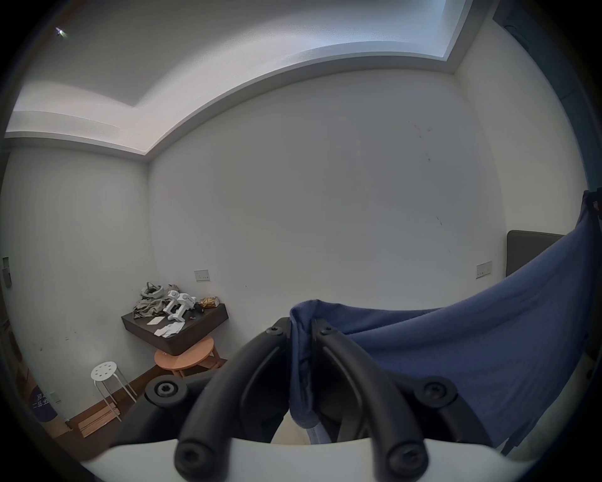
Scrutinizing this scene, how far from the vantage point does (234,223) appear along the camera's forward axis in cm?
120.1

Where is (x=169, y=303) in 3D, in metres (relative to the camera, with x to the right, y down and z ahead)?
(-1.013, 0.478, 1.078)

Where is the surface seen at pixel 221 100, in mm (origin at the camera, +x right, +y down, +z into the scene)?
(-616, -1098, 1005)

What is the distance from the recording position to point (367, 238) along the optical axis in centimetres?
100.2

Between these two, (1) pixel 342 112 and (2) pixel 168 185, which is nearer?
(1) pixel 342 112

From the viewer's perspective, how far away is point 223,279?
1.278m

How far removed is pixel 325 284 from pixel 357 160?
78.7cm

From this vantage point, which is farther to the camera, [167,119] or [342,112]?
[167,119]

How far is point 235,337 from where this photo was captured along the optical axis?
1323mm

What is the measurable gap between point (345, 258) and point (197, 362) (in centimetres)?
106.4

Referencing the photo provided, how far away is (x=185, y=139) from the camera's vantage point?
125.6cm

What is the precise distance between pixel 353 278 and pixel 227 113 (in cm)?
157.7

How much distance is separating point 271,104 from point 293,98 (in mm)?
173

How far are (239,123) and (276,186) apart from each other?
63.0 centimetres

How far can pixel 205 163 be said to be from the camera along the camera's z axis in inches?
48.00

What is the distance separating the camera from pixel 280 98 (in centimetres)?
102.7

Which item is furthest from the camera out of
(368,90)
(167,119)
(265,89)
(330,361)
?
(167,119)

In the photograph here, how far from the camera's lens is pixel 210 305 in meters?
1.214

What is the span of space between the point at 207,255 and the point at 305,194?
0.904 meters

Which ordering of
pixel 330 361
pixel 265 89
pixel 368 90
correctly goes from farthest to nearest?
1. pixel 265 89
2. pixel 368 90
3. pixel 330 361

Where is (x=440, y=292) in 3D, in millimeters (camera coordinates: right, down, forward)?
(909, 330, 906)

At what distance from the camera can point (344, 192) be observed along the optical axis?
1008 millimetres

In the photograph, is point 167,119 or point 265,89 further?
point 167,119
